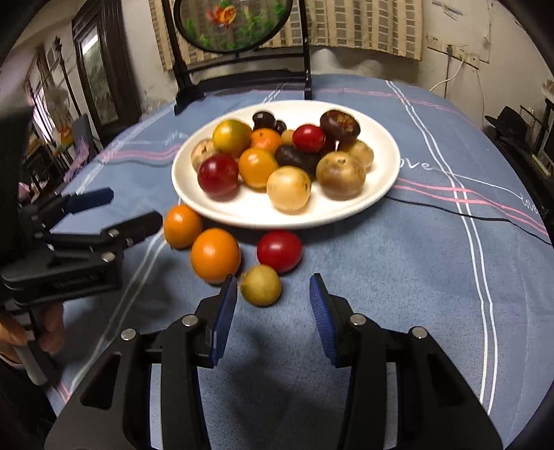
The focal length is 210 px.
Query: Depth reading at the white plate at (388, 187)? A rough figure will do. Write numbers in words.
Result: One hundred fifty-three millimetres
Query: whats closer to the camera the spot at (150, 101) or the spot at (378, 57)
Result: The spot at (378, 57)
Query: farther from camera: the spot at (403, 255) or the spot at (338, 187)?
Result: The spot at (338, 187)
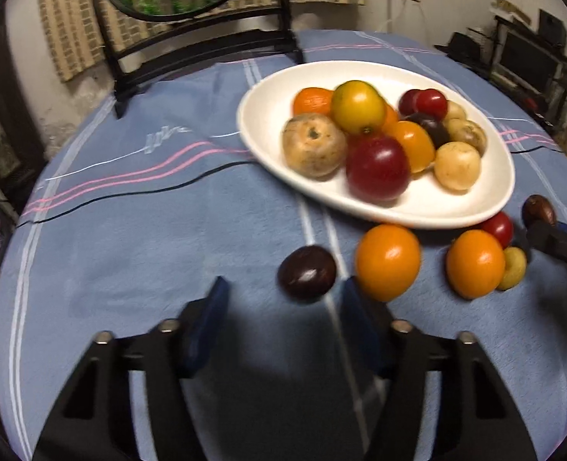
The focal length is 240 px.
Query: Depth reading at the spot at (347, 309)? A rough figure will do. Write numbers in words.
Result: One hundred ten millimetres
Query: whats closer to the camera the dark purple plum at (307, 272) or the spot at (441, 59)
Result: The dark purple plum at (307, 272)
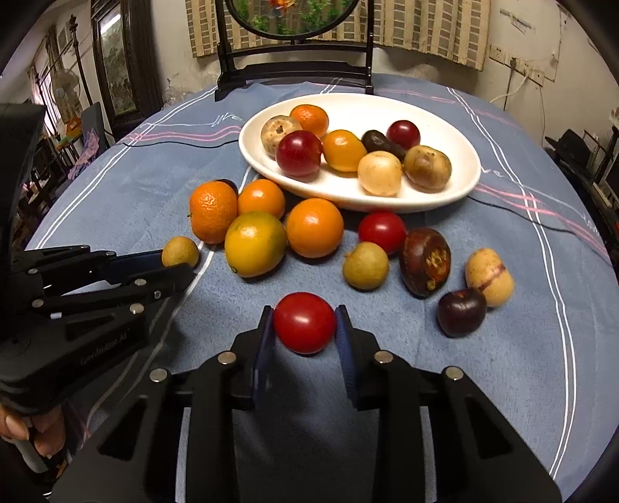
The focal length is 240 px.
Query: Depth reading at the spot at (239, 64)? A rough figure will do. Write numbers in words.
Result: Nine hundred fifty-four millimetres
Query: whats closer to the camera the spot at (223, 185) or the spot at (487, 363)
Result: The spot at (487, 363)
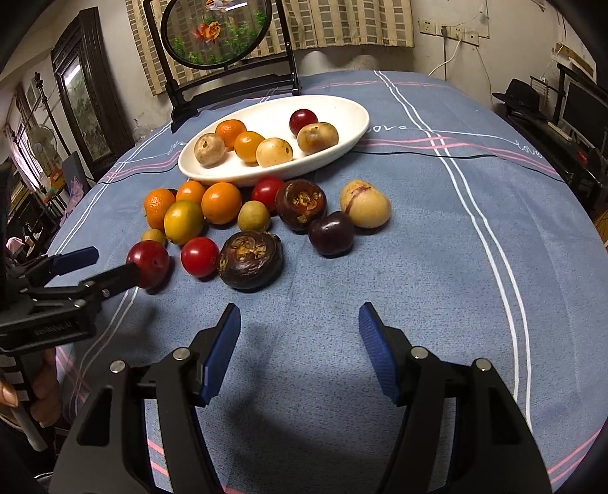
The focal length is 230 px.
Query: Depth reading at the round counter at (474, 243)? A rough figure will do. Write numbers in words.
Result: One hundred forty-three millimetres
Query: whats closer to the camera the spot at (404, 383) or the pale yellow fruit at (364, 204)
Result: The spot at (404, 383)
